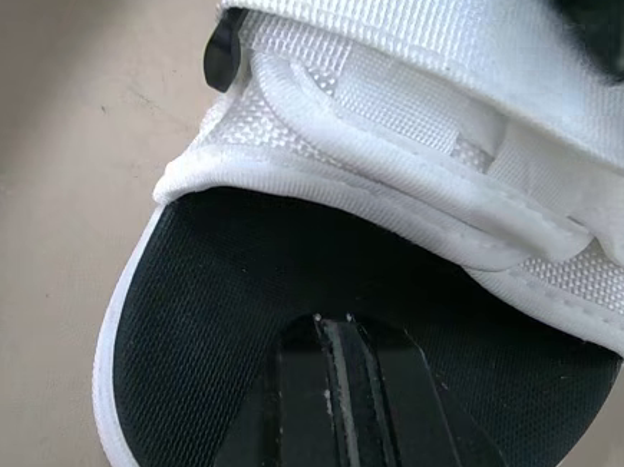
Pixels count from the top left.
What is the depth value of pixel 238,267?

about 3.9 inches

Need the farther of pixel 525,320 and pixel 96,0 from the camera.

pixel 96,0

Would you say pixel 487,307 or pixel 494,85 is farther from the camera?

pixel 487,307

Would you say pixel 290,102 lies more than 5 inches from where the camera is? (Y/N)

N

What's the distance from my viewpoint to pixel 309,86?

about 3.3 inches

